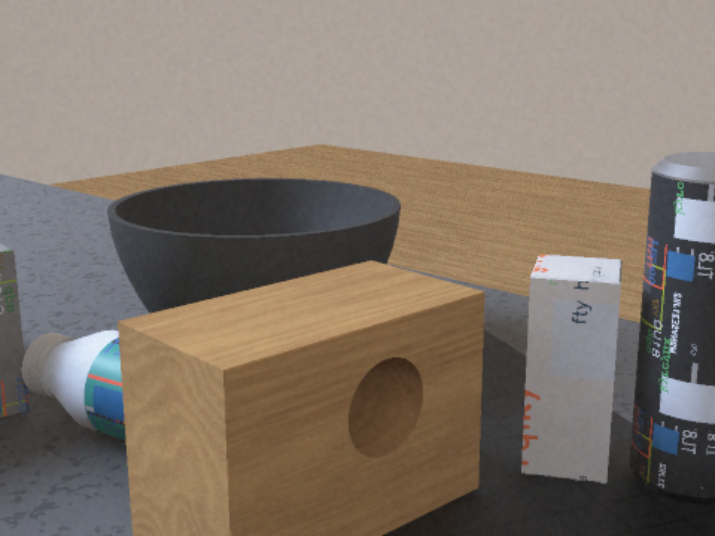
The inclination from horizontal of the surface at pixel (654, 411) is 90 degrees.
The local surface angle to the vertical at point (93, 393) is 12 degrees.
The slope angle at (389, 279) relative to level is 0 degrees.
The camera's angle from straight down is 75 degrees.
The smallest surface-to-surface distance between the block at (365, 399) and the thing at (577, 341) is 23mm.
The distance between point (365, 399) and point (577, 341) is 88mm.
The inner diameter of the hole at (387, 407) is 38mm.
